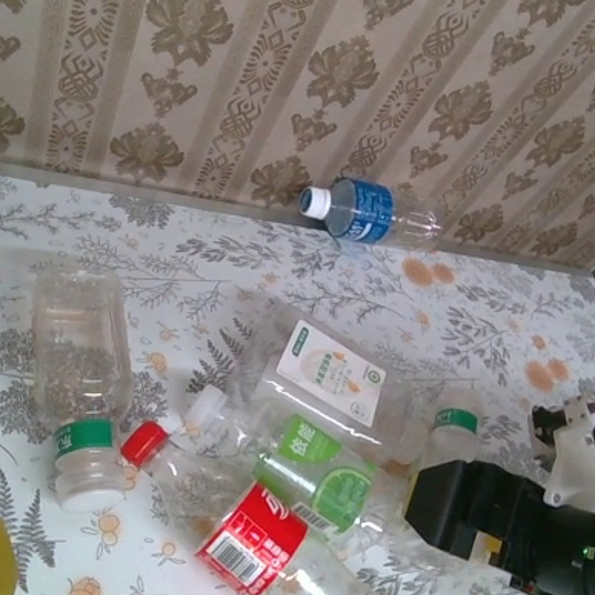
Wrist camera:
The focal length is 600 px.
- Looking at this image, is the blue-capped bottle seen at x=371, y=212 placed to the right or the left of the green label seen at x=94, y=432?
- right
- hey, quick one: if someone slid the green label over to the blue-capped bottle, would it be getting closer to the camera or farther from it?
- farther
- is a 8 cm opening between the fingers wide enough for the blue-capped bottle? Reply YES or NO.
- YES
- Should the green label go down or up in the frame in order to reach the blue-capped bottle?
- up
